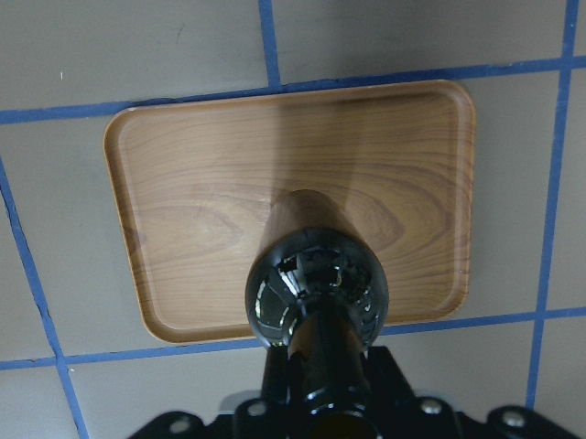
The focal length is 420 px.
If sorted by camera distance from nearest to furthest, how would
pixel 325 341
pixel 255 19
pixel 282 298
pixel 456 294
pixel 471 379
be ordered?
pixel 325 341 → pixel 282 298 → pixel 255 19 → pixel 456 294 → pixel 471 379

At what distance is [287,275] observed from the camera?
0.194m

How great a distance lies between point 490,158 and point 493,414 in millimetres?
311

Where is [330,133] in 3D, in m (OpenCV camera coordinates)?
(0.030, -0.075, 0.362)

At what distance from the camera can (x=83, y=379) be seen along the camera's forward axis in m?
0.435

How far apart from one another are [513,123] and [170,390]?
1.374 feet

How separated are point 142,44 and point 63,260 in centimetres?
20.7

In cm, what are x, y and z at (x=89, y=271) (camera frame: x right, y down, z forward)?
(-19.3, 4.7, 39.7)

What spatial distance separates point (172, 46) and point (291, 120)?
11.1cm

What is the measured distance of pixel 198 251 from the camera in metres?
0.393

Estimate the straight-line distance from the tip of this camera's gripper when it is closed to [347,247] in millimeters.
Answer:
62

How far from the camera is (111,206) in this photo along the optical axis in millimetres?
377

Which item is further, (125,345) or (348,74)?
(125,345)

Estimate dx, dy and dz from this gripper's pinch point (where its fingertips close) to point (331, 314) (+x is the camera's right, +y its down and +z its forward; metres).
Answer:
(0.002, -0.021, 0.008)

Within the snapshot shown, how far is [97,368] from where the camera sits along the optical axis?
43.2 centimetres

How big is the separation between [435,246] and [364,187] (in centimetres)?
9.0

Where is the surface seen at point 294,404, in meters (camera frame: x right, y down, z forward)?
(0.000, 0.053, 0.123)

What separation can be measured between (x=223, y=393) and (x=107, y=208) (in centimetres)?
22.5

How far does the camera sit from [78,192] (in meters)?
0.373

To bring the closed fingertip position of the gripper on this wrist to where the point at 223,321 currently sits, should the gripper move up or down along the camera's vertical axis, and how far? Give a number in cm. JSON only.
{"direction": "down", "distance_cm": 4.1}

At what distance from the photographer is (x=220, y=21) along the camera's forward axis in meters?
0.333

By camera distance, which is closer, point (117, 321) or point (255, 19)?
point (255, 19)

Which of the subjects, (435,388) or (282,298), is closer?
(282,298)

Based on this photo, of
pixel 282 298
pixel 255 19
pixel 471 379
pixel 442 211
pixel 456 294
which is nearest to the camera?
pixel 282 298

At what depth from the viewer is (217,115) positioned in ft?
1.166

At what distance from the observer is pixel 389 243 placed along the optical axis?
1.300ft

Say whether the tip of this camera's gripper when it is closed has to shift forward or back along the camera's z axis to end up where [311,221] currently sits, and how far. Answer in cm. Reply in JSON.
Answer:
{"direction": "forward", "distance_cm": 6.6}
